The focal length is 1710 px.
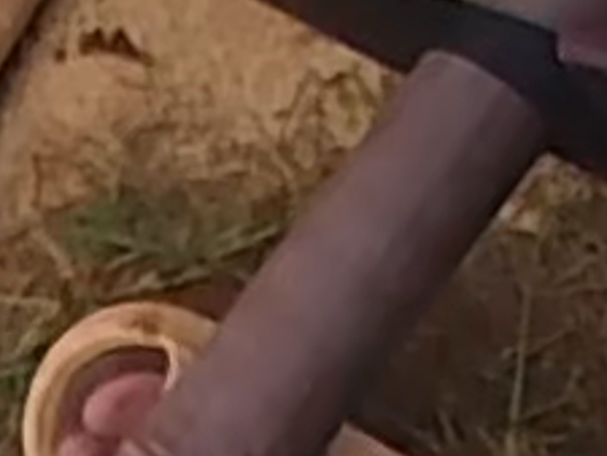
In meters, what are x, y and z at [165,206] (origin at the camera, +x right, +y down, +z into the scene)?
(-0.072, -0.011, 0.915)

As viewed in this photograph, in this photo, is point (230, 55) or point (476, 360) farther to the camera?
point (230, 55)

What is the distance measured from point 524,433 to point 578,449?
2.7 centimetres

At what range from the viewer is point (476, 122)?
688 millimetres

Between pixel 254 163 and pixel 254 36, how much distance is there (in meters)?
0.079

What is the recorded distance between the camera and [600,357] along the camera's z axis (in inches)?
32.89

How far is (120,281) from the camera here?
2.959 feet

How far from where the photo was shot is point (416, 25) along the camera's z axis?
71.1cm

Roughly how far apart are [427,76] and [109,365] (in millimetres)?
185

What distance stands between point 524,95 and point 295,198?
0.744 feet

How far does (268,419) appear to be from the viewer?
0.670 meters

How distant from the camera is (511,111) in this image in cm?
69.4

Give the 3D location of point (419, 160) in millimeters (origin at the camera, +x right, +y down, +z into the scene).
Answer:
(47, -27, 692)

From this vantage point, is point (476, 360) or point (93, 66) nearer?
point (476, 360)

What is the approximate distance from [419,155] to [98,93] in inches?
12.49

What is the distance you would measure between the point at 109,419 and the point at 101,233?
0.654 feet

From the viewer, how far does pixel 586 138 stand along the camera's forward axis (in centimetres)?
69.3

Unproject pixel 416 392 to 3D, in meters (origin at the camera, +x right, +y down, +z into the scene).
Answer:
(0.056, 0.081, 0.846)

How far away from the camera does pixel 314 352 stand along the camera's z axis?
26.64 inches

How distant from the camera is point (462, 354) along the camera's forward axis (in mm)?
851
